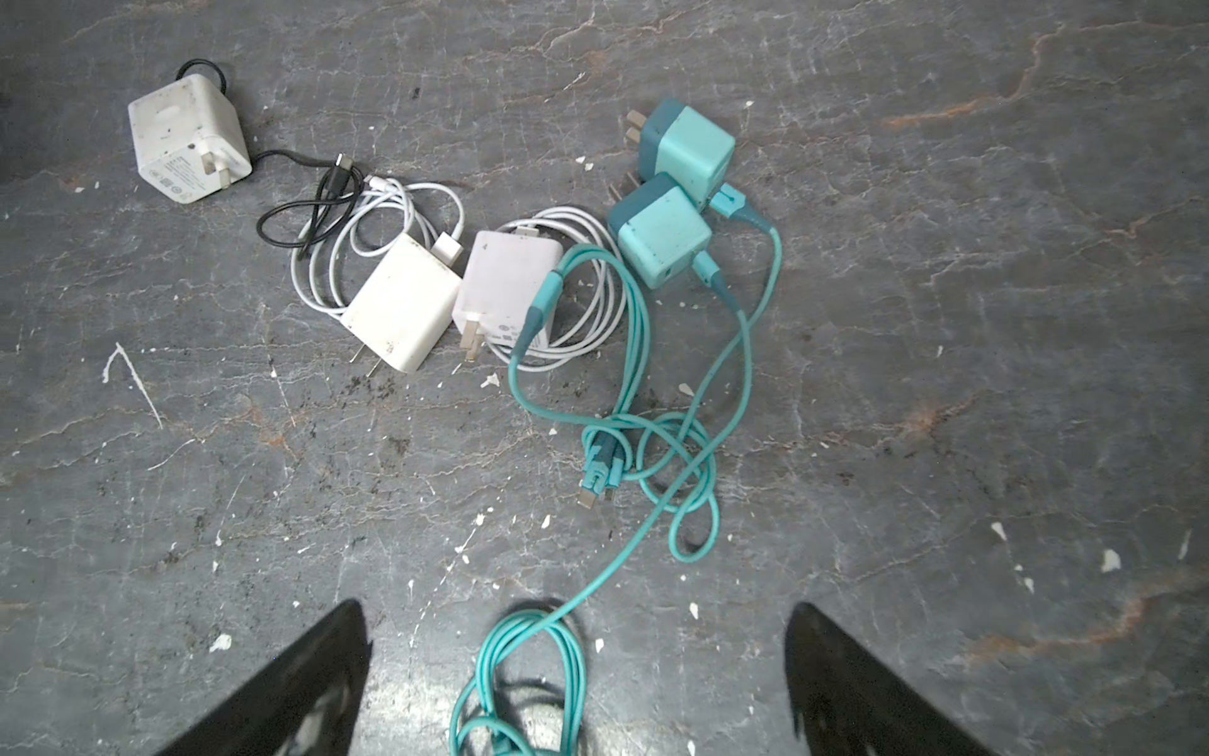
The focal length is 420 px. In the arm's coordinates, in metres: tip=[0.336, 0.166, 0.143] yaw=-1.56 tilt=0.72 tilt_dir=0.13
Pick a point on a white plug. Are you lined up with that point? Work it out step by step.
White plug: pixel (191, 150)
Spot straight below the gripper: (601, 545)
Error right in the image ≈ -0.250 m
Error up in the image ≈ 0.222 m
Image right, in the arm's axes = (cos(yaw), sin(yaw)) = (cos(-1.56), sin(-1.56)) = (0.011, -1.000)
Image up, in the arm's axes = (-sin(yaw), cos(yaw)) = (1.000, 0.011)
Move = error right × image right + error up × image up = -0.250 × (0.011, -1.000) + 0.222 × (1.000, 0.011) = (0.219, 0.252) m
Goal = tip + move = (0.336, 0.166) + (0.219, 0.252) = (0.555, 0.418) m
Distance to move = √(0.219² + 0.252²) = 0.334 m
Lined up (within 0.02 m)? 0.334 ≥ 0.02, so no
